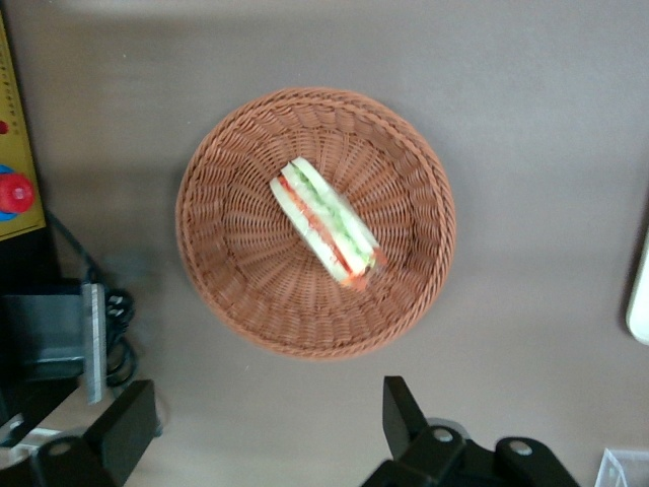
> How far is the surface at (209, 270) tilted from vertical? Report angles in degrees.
33 degrees
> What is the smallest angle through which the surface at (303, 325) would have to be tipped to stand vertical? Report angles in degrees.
36 degrees
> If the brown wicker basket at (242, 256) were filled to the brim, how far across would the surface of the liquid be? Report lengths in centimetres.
27.4 cm
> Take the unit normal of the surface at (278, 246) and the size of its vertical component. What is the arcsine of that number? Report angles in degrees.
88 degrees
